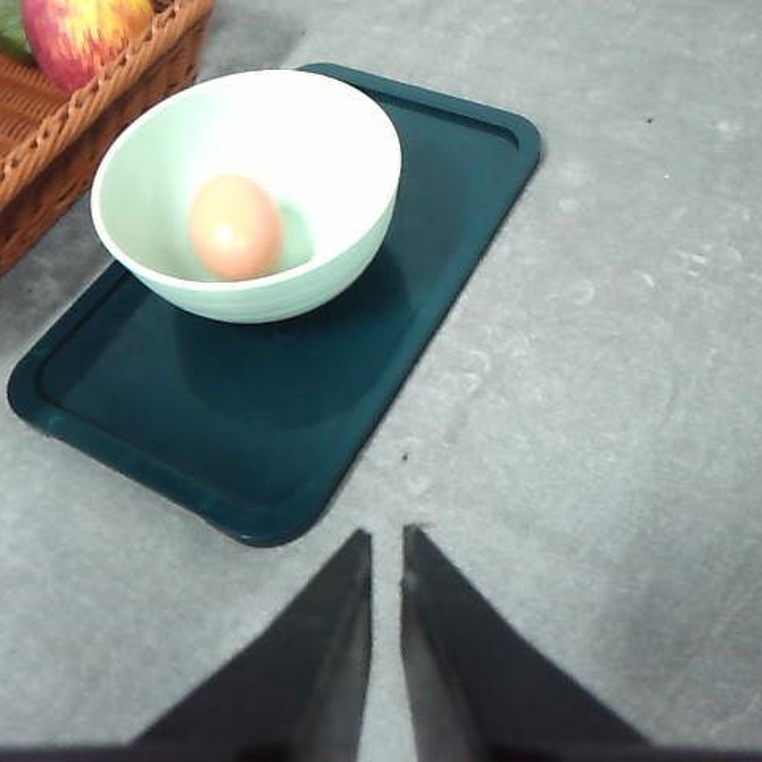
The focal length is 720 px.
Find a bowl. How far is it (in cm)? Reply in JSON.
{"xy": [302, 134], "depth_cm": 34.0}
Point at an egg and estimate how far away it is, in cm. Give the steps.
Location: (235, 226)
Opposite edges: (189, 227), (281, 227)
Apparent size = 281 − 189 = 92 px
Actual size ≈ 4.0 cm
Depth = focal length × actual size / apparent size = 720 × 4.0 / 92 = 31.3 cm
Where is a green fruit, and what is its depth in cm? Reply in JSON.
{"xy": [13, 38], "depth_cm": 40.8}
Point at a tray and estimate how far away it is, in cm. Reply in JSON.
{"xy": [242, 421], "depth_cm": 31.2}
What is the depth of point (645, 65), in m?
0.418
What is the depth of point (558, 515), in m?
0.282
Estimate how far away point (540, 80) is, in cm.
41.9
